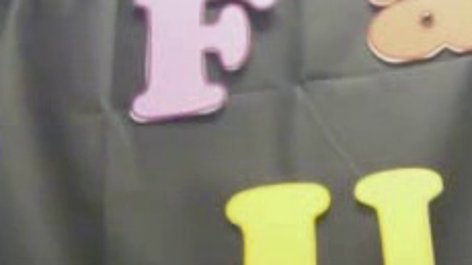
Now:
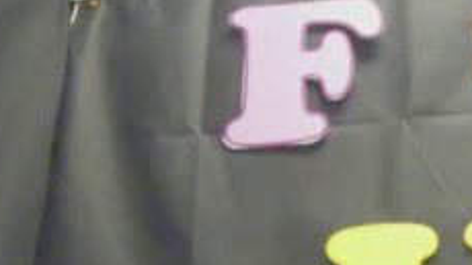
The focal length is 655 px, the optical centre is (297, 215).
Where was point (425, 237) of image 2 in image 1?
[317, 195]
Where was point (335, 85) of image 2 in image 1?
[232, 56]
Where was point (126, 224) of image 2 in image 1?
[45, 201]
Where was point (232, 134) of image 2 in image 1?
[137, 108]
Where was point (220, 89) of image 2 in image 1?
[127, 67]
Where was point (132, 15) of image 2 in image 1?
[45, 2]
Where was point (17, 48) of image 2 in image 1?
out of view
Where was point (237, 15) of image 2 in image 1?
out of view
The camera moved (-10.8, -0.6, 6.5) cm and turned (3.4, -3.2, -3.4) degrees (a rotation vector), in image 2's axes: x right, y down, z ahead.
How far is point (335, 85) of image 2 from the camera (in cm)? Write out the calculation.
Same point in image 1: (232, 56)
Lens distortion: too large to triangulate
Depth ≈ 118.9 cm
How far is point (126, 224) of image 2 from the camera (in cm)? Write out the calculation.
Same point in image 1: (45, 201)
Lens distortion: too large to triangulate
Depth ≈ 116.5 cm
